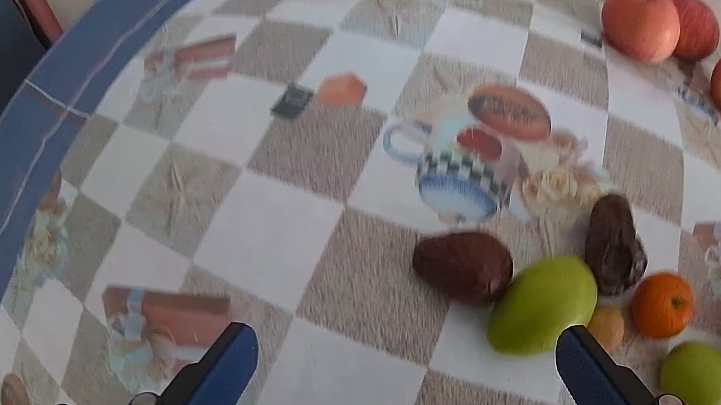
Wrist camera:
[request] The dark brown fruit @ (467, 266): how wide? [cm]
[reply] 3.1 centimetres
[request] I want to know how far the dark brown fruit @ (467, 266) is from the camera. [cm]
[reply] 14.9 centimetres
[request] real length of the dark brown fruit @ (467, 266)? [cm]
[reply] 4.5 centimetres
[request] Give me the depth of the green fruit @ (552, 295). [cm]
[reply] 13.9 centimetres
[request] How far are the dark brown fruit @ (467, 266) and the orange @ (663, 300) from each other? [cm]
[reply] 10.6 centimetres
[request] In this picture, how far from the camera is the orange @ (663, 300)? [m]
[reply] 0.144 metres
